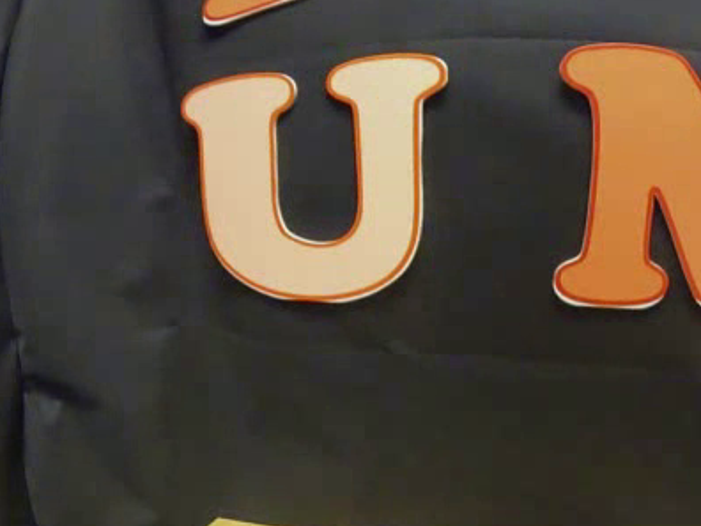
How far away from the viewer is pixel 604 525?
499mm

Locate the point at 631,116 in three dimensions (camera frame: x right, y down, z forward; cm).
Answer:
(24.3, -16.3, 45.0)

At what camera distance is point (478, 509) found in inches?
21.25

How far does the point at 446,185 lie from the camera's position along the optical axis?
0.511m

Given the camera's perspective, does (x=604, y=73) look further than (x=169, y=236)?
No

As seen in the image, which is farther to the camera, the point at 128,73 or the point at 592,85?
the point at 128,73

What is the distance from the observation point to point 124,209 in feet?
1.934

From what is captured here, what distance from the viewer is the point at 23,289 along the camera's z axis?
0.539 m

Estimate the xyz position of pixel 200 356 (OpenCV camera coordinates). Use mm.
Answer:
(-169, 112, 604)

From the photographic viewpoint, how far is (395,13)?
51.2cm

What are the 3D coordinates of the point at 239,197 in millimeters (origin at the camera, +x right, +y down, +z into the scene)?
(-115, -79, 573)

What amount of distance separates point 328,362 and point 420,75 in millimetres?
335

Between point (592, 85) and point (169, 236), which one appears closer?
point (592, 85)

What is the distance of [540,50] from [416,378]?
1.256ft

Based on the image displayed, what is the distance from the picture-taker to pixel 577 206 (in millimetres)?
478

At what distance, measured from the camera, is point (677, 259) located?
0.451 m

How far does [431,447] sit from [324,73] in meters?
0.448

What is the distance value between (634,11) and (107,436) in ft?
2.414

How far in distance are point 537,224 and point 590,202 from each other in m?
0.054

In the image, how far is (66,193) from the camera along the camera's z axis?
564 mm

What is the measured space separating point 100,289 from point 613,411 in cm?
55.5
